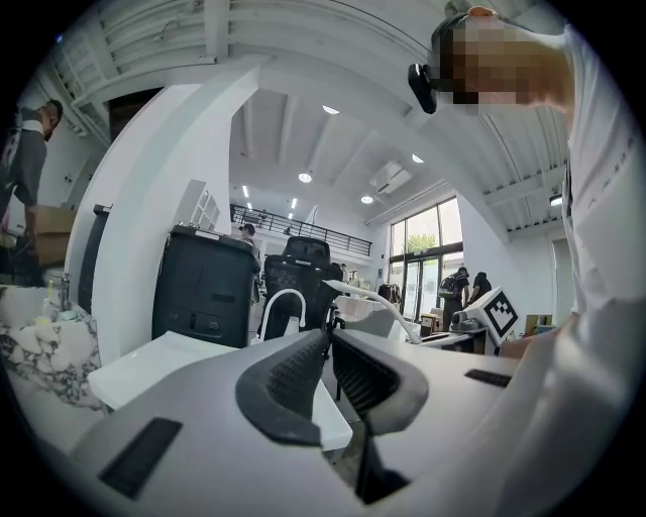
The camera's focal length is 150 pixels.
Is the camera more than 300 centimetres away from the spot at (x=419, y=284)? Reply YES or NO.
YES
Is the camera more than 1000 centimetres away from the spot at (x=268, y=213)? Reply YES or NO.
NO
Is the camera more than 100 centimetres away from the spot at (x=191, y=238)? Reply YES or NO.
NO
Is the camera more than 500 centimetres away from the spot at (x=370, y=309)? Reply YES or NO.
NO
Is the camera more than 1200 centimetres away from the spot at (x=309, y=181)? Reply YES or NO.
NO
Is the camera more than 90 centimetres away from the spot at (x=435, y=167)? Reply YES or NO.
YES
